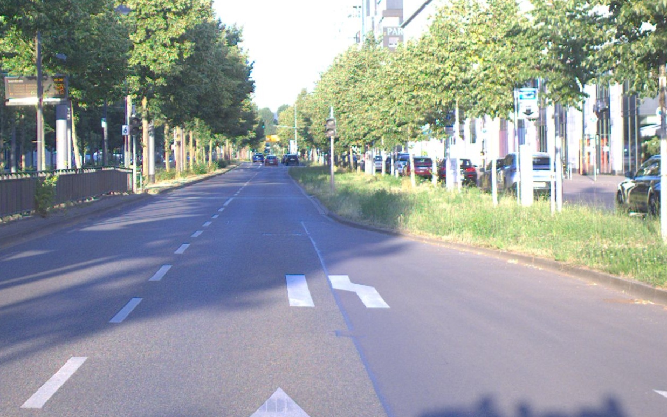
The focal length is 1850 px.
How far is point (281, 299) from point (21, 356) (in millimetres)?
6740

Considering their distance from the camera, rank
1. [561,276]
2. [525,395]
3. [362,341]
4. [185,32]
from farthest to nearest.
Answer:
[185,32] → [561,276] → [362,341] → [525,395]

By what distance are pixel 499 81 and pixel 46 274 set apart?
26.1 meters

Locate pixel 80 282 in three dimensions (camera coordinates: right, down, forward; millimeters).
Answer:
(-3155, 922, 22975)

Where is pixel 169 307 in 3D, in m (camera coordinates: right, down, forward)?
(-1.73, 1.03, 19.43)

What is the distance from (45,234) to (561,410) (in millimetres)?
23627

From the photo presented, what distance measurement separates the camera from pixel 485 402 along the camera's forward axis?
39.7 ft

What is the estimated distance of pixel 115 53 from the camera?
55785 millimetres

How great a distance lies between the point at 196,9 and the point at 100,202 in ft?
79.0

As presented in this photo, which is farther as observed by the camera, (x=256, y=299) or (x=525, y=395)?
(x=256, y=299)

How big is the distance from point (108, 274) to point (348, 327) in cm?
730

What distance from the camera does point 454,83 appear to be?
188 feet

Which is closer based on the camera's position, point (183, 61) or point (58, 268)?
point (58, 268)

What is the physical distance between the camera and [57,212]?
135 ft

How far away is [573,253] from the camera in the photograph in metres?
26.4

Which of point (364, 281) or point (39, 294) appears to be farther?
point (364, 281)

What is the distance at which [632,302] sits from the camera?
69.7ft

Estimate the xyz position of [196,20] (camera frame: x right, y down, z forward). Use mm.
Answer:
(-5584, -7577, 74699)

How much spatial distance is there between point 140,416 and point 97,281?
39.7ft

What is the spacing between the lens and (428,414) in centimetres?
1142

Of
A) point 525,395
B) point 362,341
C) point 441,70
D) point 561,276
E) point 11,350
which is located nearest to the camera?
point 525,395

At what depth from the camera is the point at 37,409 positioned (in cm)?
1137

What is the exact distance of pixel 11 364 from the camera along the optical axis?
45.6ft
